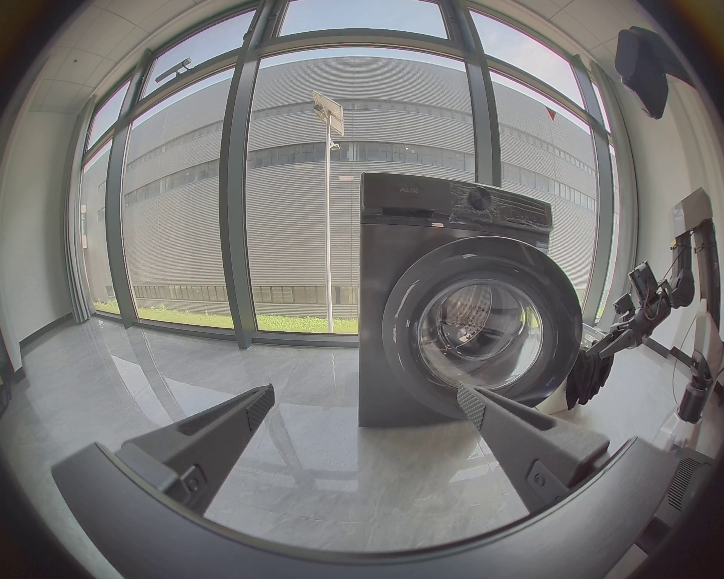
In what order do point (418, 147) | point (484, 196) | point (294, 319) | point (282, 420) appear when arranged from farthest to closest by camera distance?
point (294, 319) → point (418, 147) → point (282, 420) → point (484, 196)

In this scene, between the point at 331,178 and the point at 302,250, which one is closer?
the point at 331,178

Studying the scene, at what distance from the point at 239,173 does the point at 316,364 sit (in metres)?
1.20

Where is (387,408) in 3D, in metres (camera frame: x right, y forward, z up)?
(0.087, 0.604, -0.404)

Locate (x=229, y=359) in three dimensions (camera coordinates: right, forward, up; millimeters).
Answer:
(-798, 1009, -422)

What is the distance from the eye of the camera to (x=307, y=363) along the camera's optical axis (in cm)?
104.0

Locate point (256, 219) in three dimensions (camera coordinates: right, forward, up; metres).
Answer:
(-0.635, 1.066, 0.427)

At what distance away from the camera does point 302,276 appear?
116.4 cm

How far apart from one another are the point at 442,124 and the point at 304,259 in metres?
1.18

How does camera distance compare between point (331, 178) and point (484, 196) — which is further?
point (331, 178)

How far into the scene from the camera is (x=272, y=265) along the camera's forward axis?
114.5cm

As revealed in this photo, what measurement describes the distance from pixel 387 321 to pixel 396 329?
33mm

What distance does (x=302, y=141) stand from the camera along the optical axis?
94.2cm

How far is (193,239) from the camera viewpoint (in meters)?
1.08

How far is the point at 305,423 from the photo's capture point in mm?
663

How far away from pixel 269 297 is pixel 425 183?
1.13m

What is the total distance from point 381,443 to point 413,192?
79.7cm

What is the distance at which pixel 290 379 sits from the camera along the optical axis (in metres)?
0.91

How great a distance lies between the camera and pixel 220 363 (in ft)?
3.14

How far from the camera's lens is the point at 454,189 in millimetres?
416

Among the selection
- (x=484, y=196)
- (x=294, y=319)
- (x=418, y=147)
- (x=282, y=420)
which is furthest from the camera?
(x=294, y=319)

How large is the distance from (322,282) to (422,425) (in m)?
0.91

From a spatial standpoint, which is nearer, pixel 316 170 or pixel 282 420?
pixel 282 420
